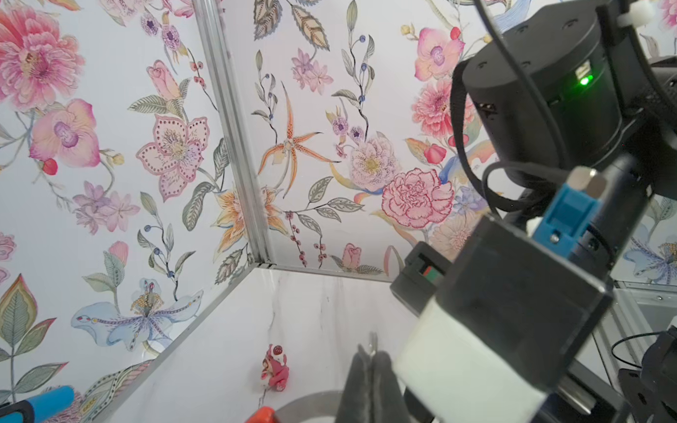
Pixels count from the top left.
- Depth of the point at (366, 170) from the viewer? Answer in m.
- Approximately 0.721 metres.
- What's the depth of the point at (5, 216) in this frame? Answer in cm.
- Approximately 47.7 centimetres.
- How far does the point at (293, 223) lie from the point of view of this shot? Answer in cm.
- Approximately 86.0 centimetres.
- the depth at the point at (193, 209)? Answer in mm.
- Approximately 741 millimetres.
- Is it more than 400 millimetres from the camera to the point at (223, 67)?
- Yes.
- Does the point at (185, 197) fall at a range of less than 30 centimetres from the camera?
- No.
